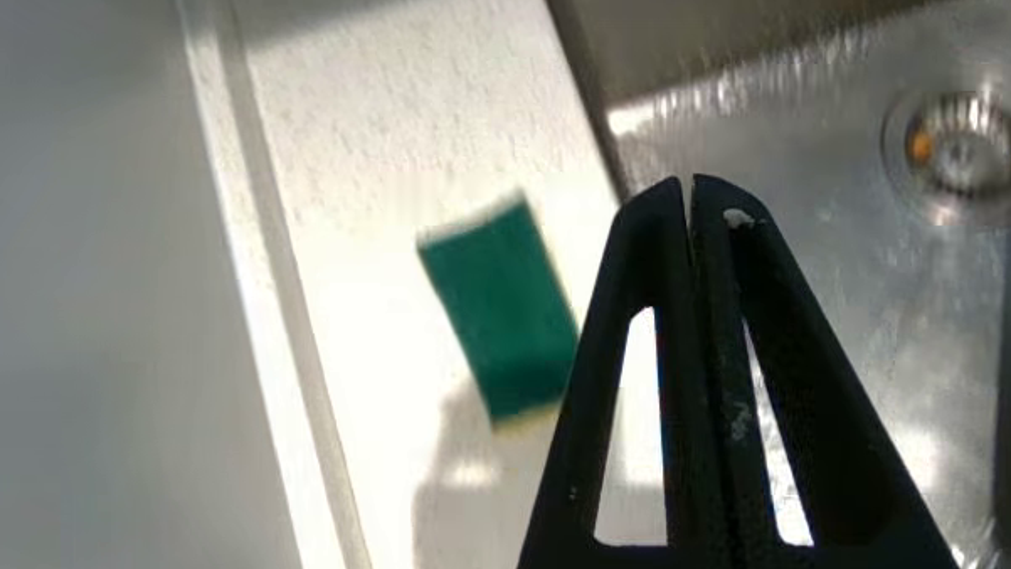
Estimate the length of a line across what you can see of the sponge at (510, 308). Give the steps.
Real span ≈ 5.2 cm
Edge pixels: (454, 334), (563, 286)
Span in the image = sqrt((563 - 454)^2 + (334 - 286)^2) = 119 px
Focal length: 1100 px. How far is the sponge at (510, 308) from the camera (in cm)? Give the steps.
Distance from the camera = focal length * real span / span in the image = 1100 * 5.2 / 119 = 48.1 cm
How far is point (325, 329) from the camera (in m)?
0.500
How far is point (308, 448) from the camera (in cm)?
44.0
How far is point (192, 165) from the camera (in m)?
0.453
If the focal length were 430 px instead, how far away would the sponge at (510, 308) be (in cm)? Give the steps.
Distance from the camera = focal length * real span / span in the image = 430 * 5.2 / 119 = 18.8 cm
